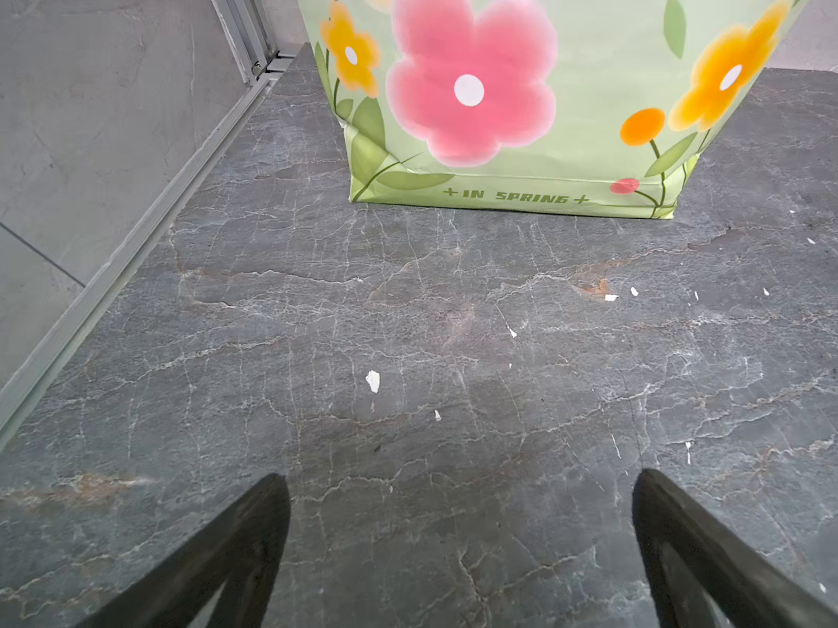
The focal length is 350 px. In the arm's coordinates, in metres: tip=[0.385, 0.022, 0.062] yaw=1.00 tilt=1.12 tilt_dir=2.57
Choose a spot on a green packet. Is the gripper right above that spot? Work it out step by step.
Green packet: at (526, 105)
Where the gripper would land: (458, 525)
Offset right in the image ≈ 0.029 m
Offset up in the image ≈ 0.133 m
Image right, in the arm's axes = (cos(yaw), sin(yaw)) = (cos(1.00), sin(1.00)) = (0.540, 0.841)
Image up, in the arm's axes = (-sin(yaw), cos(yaw)) = (-0.841, 0.540)
Move = offset right · image right + offset up · image up = 0.029 · (0.540, 0.841) + 0.133 · (-0.841, 0.540) = (-0.096, 0.096) m
Target = tip + move = (0.385, 0.022) + (-0.096, 0.096) = (0.289, 0.118) m
Length of the move = √((-0.096)² + 0.096²) = 0.136 m
Lined up (within 0.02 m)? 0.136 ≥ 0.02, so no
